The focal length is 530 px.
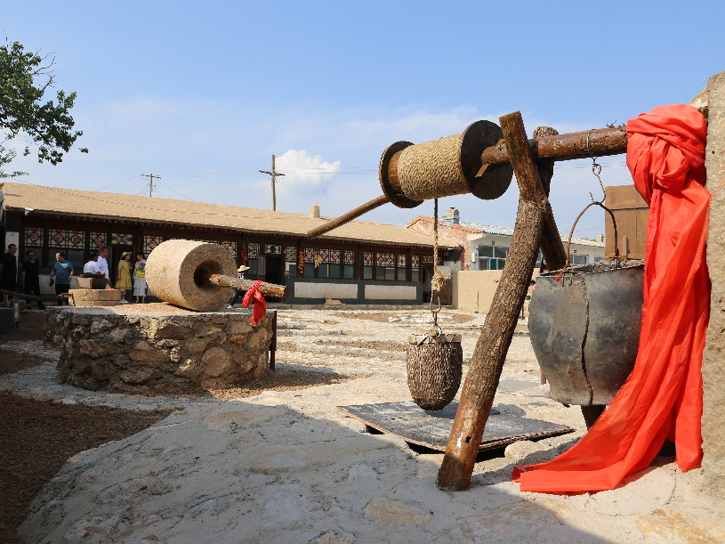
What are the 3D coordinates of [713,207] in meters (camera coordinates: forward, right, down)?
(2.14, 1.40, -0.26)

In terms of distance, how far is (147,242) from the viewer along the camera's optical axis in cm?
1663

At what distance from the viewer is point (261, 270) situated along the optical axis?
1920 cm

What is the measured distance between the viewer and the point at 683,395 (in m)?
2.24

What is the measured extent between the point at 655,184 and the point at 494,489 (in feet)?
5.06

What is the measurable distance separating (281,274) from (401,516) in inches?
705

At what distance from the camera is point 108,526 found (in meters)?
2.49

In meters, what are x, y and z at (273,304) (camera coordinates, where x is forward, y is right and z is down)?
(19.21, -3.24, 1.16)

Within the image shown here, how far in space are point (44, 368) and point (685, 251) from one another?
6985 millimetres

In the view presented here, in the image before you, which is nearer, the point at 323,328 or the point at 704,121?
the point at 704,121

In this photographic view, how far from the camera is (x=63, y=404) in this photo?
4.84m

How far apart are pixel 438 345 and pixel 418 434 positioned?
2.08 ft

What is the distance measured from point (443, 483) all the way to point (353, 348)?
689cm

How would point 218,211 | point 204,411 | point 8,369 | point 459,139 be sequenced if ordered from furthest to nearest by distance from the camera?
point 218,211
point 8,369
point 204,411
point 459,139

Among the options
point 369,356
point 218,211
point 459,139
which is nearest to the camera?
point 459,139

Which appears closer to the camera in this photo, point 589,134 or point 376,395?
point 589,134

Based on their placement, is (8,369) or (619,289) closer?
(619,289)

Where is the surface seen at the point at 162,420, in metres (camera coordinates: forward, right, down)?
(4.14, -1.58, 1.17)

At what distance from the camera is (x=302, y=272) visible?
20.2 m

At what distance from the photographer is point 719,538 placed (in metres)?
1.87

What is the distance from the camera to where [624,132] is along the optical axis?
2.40m

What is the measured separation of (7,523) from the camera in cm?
285

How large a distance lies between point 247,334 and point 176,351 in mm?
793
